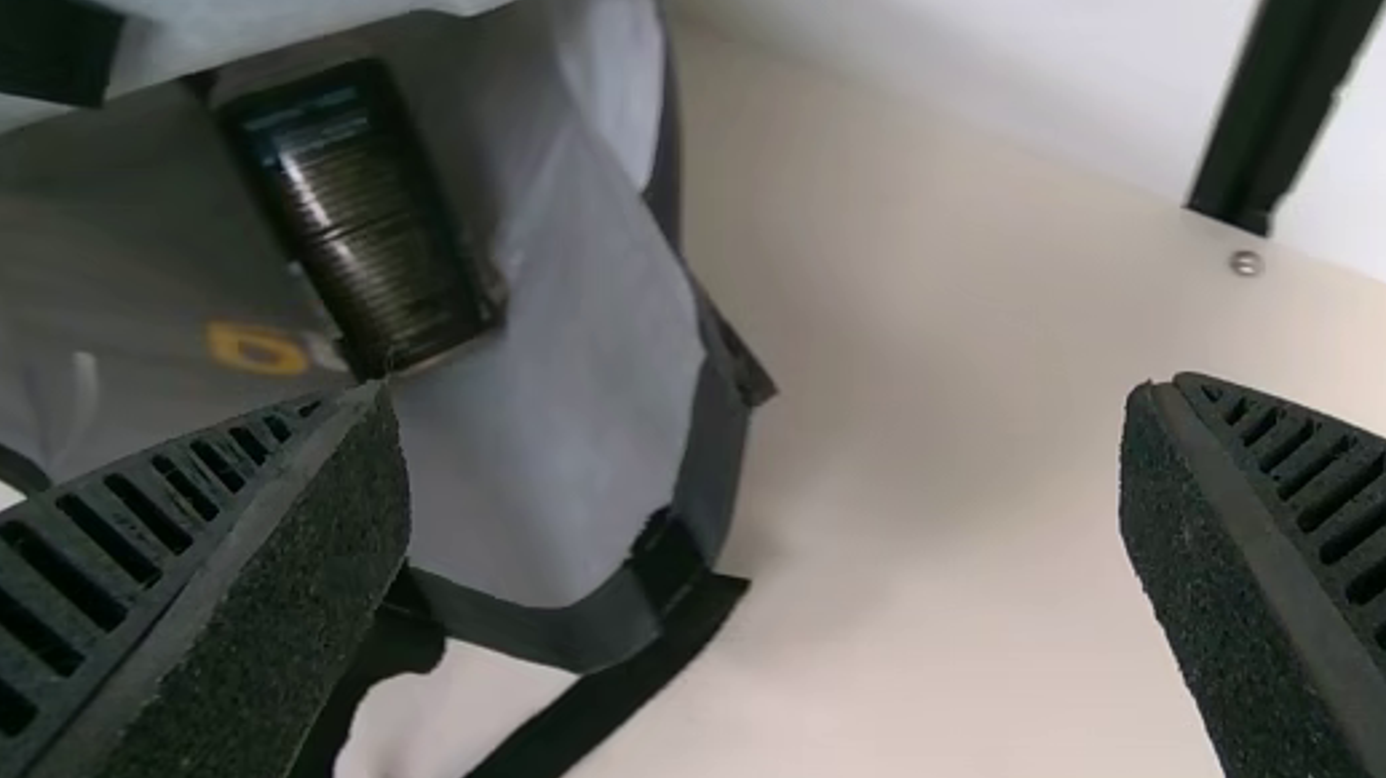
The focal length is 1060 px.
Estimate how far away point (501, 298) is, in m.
0.45
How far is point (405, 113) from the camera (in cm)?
40.1
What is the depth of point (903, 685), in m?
0.38
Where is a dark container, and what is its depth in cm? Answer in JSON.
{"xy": [362, 225], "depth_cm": 39.4}
